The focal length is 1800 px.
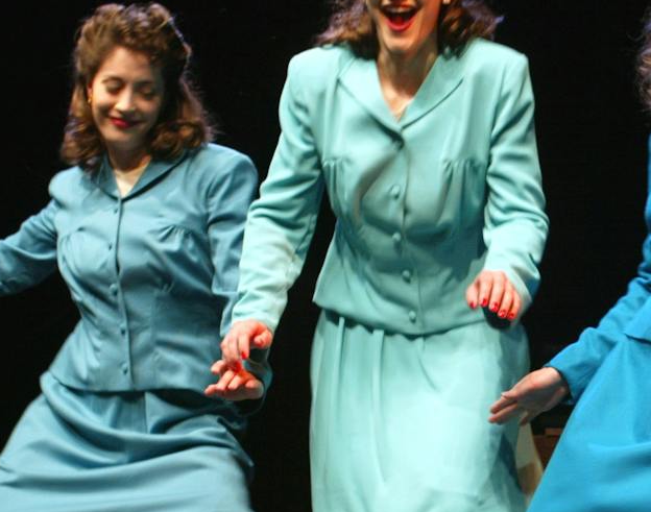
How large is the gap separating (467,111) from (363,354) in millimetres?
442

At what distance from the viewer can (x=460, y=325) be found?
9.82 feet

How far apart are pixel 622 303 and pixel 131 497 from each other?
90 cm

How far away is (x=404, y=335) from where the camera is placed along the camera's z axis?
3.00 m

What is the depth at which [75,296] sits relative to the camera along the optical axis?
332 cm

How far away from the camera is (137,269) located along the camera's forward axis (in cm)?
324

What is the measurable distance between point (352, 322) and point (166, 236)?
0.41 metres

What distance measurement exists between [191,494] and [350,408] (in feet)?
1.00

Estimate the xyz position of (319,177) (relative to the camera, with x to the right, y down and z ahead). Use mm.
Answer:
(-9, -135, 3164)

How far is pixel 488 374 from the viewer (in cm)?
296

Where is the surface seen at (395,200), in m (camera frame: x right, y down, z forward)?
(0.12, -0.09, 3.01)

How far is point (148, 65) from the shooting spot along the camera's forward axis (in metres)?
3.35

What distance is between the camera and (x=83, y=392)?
3.25 metres

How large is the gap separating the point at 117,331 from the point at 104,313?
0.15ft

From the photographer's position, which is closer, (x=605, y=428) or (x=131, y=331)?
(x=605, y=428)

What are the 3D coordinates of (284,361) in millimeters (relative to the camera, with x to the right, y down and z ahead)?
(-171, 438, 7521)

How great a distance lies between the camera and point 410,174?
3.01 m

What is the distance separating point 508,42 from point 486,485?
532 cm

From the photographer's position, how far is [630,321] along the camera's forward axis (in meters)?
2.74

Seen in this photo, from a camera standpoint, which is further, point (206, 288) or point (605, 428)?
point (206, 288)
